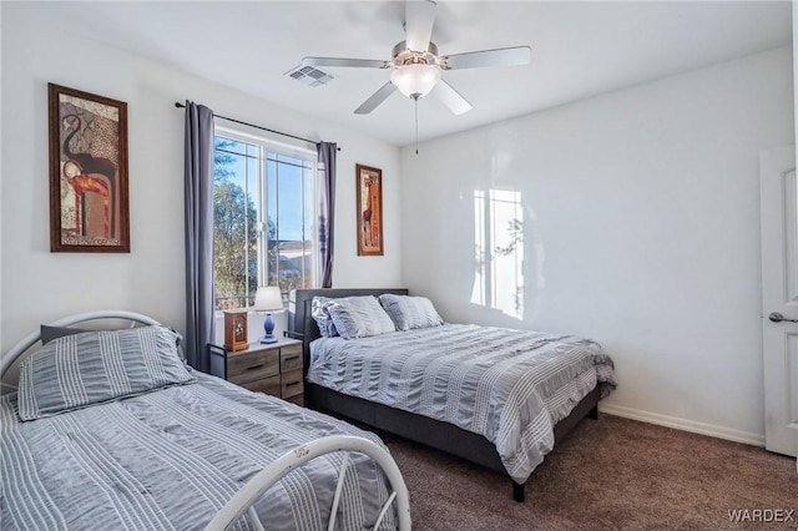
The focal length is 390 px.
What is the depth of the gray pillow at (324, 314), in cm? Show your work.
Opposite edges: (321, 296), (326, 337)
Actual size ≈ 36.7 cm
Size in the image = sqrt((326 - 321)^2 + (337 - 296)^2) = 41 px
Distance from the camera = focal length * actual size / size in the image = 390 * 36.7 / 41 = 349.1 cm
